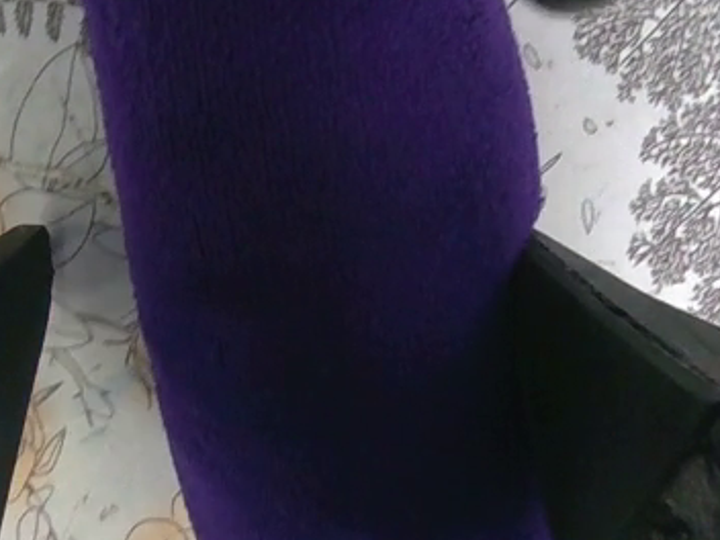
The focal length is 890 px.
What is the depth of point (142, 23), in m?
0.113
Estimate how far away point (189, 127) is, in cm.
11.6
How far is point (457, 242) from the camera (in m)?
0.123
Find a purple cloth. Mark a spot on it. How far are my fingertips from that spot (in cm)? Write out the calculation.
Where the fingertips would meet: at (271, 243), depth ≈ 14.9 cm
Purple cloth: at (313, 82), depth ≈ 11.3 cm
Ahead = object depth - fingertip depth = 11.3 - 14.9 = -3.6 cm
Right of the fingertips ≈ 0.6 cm
Down from the fingertips ≈ -2.5 cm
Total distance = √(ahead² + right² + down²) = √((-3.6)² + 0.6² + (-2.5)²) = 4.4 cm
